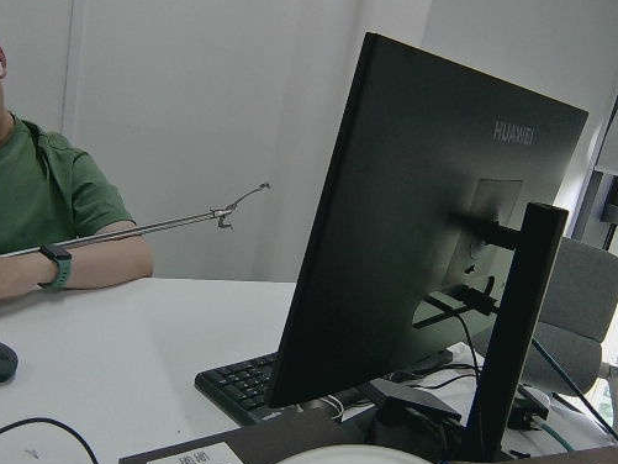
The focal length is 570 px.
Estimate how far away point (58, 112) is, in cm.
201.5
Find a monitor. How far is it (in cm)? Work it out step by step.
Location: (447, 149)
Edge pixels: (375, 377), (477, 70)
Size in pixels = √((477 - 375)² + (377 - 70)²) = 324 px
True size ≈ 31.3 cm
Depth = focal length · true size / size in pixels = 570 · 31.3 / 324 = 55.1 cm
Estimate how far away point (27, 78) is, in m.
1.943
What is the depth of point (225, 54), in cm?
219.8
